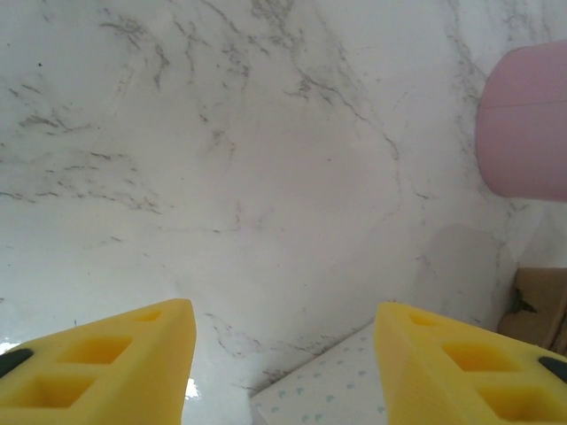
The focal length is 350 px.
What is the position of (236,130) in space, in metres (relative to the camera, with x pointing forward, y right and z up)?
(0.145, -0.019, 0.034)

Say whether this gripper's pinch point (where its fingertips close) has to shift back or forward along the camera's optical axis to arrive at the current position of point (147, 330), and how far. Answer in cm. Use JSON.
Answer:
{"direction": "back", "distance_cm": 2.3}

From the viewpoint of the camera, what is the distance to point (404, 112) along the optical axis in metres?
0.191

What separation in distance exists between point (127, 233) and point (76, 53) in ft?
0.209

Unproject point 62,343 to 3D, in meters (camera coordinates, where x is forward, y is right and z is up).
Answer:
(0.067, -0.043, -0.026)

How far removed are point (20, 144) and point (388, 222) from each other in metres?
0.174

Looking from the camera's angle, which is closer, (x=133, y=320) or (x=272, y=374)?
(x=133, y=320)

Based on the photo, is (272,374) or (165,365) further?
(272,374)

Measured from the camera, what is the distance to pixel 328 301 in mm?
187

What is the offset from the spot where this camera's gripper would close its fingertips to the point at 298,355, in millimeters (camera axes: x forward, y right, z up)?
(88, 8, -47)

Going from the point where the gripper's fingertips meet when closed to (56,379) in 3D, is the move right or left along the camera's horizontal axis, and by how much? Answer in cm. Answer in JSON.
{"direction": "left", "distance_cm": 3.9}

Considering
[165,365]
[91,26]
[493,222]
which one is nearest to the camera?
[165,365]

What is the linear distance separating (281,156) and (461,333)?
0.349 feet

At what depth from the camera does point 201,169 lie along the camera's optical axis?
141mm

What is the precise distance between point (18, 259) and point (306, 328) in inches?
5.16

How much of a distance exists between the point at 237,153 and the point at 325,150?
4.6 centimetres

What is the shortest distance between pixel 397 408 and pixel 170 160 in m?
0.110

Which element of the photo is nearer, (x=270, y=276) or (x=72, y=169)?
(x=72, y=169)

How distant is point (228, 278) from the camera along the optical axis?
15.5 centimetres

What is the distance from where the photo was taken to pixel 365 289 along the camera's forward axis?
7.88 inches

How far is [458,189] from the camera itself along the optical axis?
22.7 centimetres

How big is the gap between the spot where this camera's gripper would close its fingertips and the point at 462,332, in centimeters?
4.4

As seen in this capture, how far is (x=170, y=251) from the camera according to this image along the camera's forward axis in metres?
0.140

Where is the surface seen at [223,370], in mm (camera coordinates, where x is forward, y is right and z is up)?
(162, -28, -75)

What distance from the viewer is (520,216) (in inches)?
10.77

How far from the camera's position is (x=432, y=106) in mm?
202

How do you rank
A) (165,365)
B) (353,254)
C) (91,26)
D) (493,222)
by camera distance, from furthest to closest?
1. (493,222)
2. (353,254)
3. (91,26)
4. (165,365)
